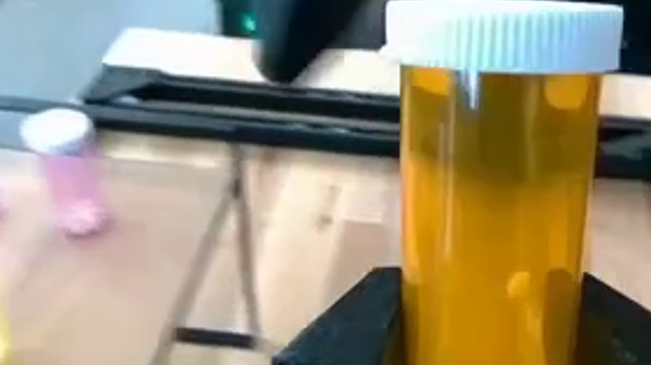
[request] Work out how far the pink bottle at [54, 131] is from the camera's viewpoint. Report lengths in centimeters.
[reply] 34.9 cm.
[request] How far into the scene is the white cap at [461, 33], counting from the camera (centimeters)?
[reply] 8.1 cm.
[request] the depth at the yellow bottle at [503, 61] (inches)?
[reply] 3.2 in.
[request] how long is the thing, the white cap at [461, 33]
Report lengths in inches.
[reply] 1.0 in.
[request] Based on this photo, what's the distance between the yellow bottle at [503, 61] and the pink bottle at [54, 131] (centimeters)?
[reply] 32.3 cm.
